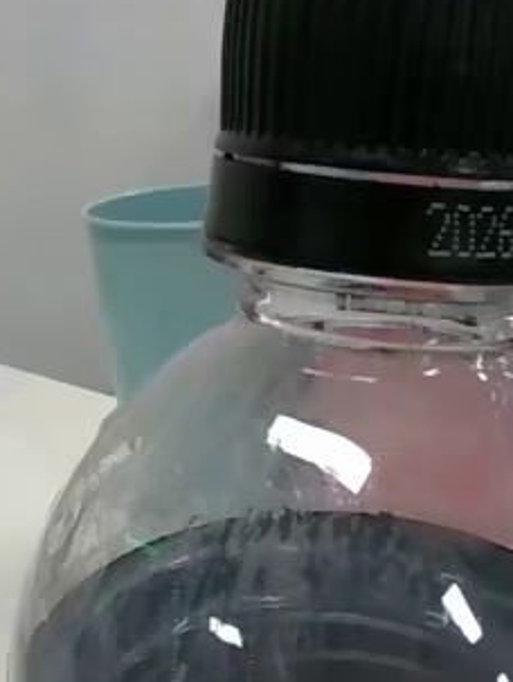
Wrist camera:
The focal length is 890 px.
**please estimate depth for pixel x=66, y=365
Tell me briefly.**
Approximately 1.93 m.

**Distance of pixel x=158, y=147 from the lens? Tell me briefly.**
Estimated at 2.04 m.

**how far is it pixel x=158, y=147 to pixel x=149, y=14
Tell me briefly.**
Close to 0.27 m.

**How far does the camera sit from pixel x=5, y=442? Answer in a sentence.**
Pixel x=5, y=442 sits about 0.79 m away.

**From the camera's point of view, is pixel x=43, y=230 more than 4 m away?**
Nope.

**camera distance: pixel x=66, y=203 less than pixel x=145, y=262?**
Nope.

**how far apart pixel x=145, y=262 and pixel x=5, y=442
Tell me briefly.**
roughly 0.35 m

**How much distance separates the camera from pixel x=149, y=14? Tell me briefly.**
Maybe 1.97 m.

